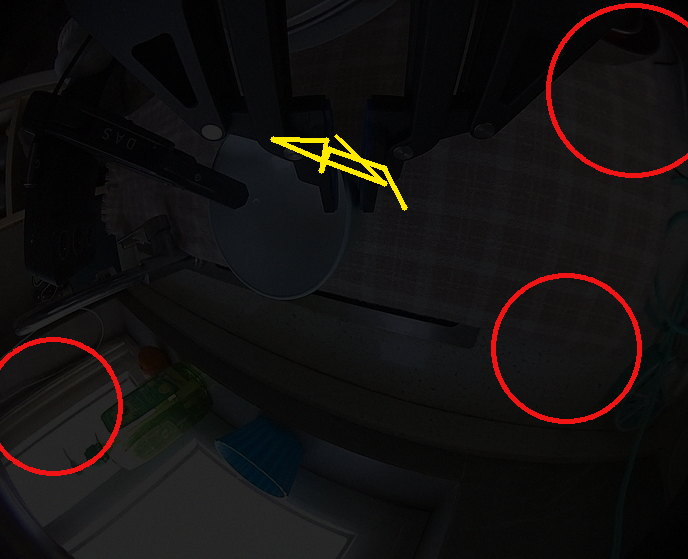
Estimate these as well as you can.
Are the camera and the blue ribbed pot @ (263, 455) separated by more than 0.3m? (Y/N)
N
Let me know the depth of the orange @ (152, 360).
approx. 0.330m
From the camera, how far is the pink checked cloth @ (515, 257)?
approx. 0.153m
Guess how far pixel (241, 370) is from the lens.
approx. 0.310m
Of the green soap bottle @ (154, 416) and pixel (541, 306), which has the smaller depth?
pixel (541, 306)
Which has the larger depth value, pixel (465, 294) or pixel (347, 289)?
pixel (347, 289)
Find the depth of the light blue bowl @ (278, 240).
approx. 0.156m
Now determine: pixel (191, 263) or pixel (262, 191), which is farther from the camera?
pixel (191, 263)
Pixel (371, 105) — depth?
approx. 0.064m
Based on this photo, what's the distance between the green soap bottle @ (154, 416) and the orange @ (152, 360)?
approx. 0.134m
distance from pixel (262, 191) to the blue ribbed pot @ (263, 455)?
approx. 0.242m
